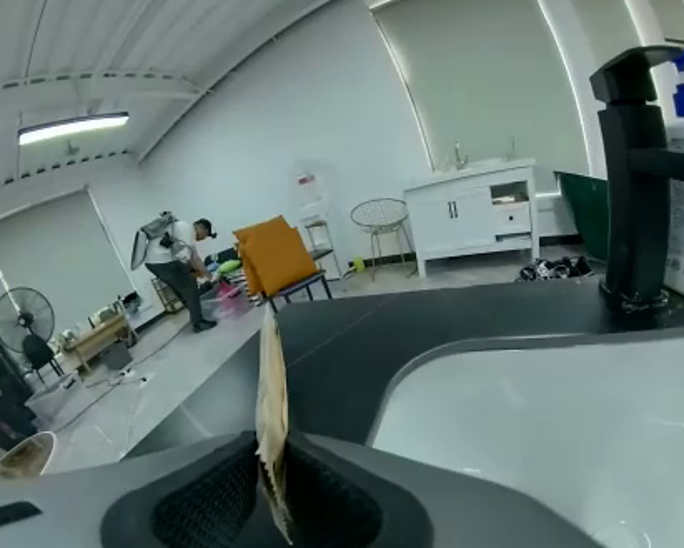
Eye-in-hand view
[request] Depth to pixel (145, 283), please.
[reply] Roughly 3.38 metres.
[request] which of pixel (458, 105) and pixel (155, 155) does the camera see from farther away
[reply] I think pixel (155, 155).
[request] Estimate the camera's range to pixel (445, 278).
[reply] 2.14 metres from the camera.
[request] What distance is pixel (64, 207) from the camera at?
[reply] Its depth is about 2.28 metres.
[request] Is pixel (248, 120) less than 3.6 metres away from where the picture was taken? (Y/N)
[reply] Y
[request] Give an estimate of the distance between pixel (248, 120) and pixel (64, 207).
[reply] Around 3.05 metres.
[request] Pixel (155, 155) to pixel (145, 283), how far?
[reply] My estimate is 2.19 metres.
